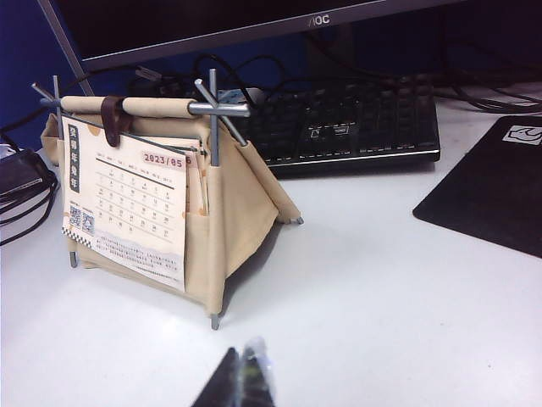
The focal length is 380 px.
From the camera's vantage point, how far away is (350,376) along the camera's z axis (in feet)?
0.769

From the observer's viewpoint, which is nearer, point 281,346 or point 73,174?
point 281,346

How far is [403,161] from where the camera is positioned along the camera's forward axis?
36.8 cm

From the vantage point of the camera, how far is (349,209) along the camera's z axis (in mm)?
364

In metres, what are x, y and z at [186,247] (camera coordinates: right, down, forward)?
(-0.067, 0.034, 0.289)

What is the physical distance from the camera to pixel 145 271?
1.056 feet

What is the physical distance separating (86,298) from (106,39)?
32.3cm

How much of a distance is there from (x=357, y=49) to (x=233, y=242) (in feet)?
1.256

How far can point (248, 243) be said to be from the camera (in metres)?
0.298

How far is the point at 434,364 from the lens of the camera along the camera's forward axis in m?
0.229

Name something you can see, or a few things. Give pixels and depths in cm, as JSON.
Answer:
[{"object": "black keyboard", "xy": [347, 119], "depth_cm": 42.7}]

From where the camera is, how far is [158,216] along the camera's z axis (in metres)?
0.295

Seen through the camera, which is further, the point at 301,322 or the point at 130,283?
the point at 130,283

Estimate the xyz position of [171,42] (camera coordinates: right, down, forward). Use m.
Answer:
(-0.126, -0.192, 0.466)

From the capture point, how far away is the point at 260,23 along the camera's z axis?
1.416 ft

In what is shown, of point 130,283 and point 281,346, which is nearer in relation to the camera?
point 281,346

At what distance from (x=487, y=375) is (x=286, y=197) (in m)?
0.189

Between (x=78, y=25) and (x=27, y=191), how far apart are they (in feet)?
0.763
